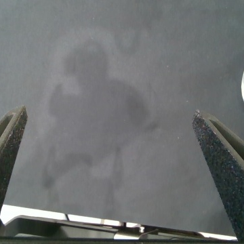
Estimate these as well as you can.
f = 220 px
> 50 cm: is pixel column 172, row 77 farther than that from the camera? Yes or no?
No.
> Distance, pixel column 172, row 77 to pixel column 189, row 72 (centimeters)?
2.6 cm.
> Pixel column 191, row 68 to pixel column 150, row 107, how far (centimeters)?
7.9 cm.
> what depth is pixel column 200, row 165 at
I need it in centimeters.
37.8 cm.
> i need the depth for pixel column 113, row 209
I need it in centimeters.
38.5 cm.
> Give the 3D distance separating pixel column 200, row 165 and pixel column 50, row 195. I need it in centimeters.
25.4 cm.
> How far away does pixel column 150, row 107 sit from the point where this was shot (centimeters)?
33.9 cm.
